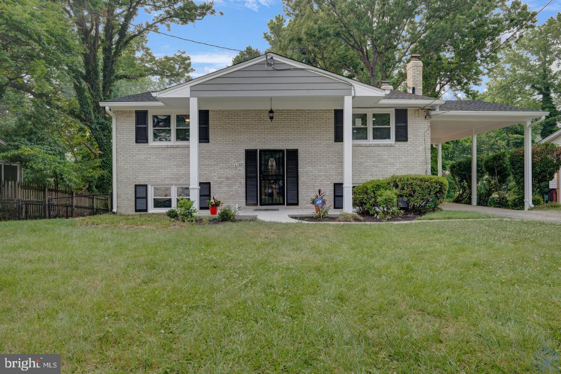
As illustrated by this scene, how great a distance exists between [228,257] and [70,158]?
2001 cm

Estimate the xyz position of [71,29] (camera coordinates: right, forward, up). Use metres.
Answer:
(-12.43, 17.02, 9.37)

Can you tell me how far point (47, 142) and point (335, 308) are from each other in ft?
54.0

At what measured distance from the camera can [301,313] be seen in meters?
2.43

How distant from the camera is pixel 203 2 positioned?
694 inches

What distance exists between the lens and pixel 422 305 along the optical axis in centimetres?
250

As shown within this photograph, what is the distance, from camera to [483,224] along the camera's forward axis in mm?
6383

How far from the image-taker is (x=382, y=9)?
17312 mm

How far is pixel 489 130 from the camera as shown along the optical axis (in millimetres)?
12133

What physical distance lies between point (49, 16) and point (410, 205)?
1774cm

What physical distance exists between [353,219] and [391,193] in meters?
1.36

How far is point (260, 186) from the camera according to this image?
409 inches

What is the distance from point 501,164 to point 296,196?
27.9 ft

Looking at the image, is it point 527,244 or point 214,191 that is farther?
point 214,191

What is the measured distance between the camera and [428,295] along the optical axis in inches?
106

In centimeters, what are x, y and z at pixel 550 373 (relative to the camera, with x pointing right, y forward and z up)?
(159, 168, -110)

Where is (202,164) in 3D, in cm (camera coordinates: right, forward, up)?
(-280, 1025, 82)

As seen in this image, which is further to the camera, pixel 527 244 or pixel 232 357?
pixel 527 244

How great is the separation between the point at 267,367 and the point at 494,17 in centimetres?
2128

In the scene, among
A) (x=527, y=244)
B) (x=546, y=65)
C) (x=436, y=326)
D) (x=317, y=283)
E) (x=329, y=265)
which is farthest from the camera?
(x=546, y=65)

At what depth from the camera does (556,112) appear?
21.6m

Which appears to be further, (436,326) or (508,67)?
(508,67)

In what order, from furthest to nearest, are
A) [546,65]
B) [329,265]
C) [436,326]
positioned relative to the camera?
[546,65] > [329,265] > [436,326]
